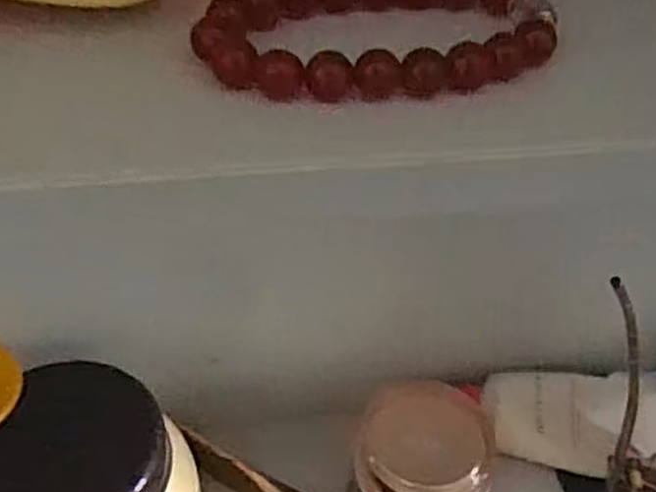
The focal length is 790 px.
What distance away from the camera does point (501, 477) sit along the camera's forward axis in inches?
12.53

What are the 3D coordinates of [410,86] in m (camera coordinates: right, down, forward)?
(0.017, -0.033, 0.161)

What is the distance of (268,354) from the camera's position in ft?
1.04

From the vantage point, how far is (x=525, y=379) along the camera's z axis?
32.2cm

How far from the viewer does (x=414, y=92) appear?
162 mm

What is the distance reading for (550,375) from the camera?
323 millimetres

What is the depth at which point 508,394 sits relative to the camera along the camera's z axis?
0.32 m

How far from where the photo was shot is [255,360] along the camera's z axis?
12.44 inches

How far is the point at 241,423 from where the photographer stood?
314 millimetres

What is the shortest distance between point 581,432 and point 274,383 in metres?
0.12

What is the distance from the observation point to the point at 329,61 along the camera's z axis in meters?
0.15

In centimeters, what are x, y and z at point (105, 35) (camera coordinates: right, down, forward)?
(-5.2, -4.9, 18.4)

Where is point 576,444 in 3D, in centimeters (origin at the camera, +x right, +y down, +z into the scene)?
(10.0, 7.9, 31.4)
